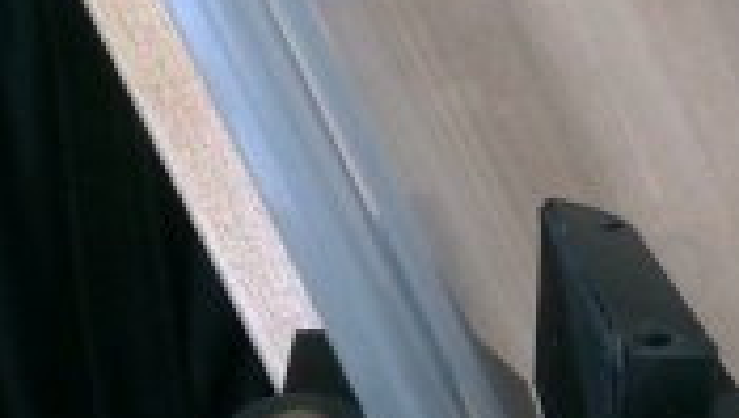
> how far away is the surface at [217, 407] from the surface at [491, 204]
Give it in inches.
3.7 inches
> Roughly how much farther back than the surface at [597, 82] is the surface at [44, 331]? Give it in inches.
1.2 inches
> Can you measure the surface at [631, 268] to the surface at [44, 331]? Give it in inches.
5.3 inches
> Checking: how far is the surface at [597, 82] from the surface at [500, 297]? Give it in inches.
1.5 inches
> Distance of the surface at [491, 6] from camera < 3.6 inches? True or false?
false
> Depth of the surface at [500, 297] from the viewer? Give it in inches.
6.0 inches
